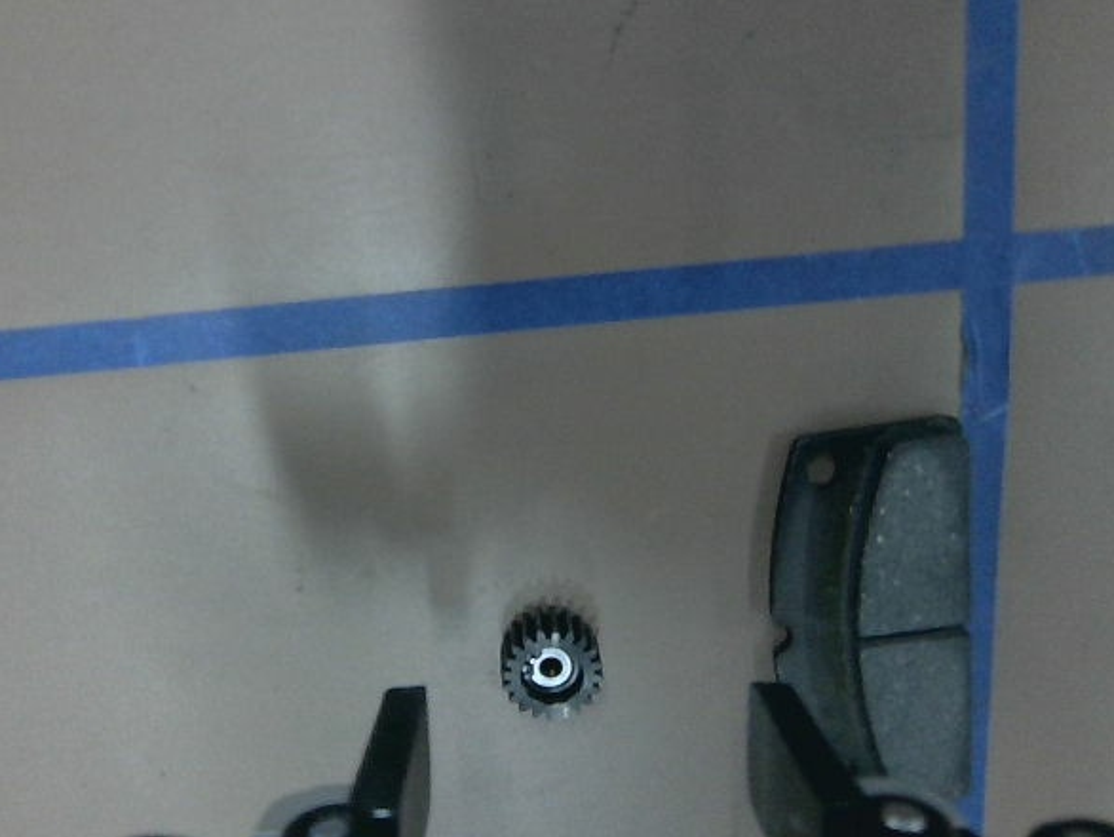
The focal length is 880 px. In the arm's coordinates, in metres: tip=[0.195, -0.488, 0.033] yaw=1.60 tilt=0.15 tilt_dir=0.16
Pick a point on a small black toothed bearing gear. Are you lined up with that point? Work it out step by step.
Small black toothed bearing gear: pixel (548, 649)
Going straight down, the gripper lands at: (571, 636)
Offset right in the image ≈ -0.005 m
Offset up in the image ≈ -0.004 m
Image right, in the arm's axes = (cos(yaw), sin(yaw)) = (cos(1.60), sin(1.60)) = (-0.029, 1.000)
Image up, in the arm's axes = (-sin(yaw), cos(yaw)) = (-1.000, -0.029)
Move = offset right · image right + offset up · image up = -0.005 · (-0.029, 1.000) + (-0.004) · (-1.000, -0.029) = (0.004, -0.005) m
Goal = tip + move = (0.195, -0.488) + (0.004, -0.005) = (0.199, -0.493) m
Distance to move = √(0.004² + (-0.005)²) = 0.006 m
Lined up (within 0.02 m)? 0.006 < 0.02, so yes
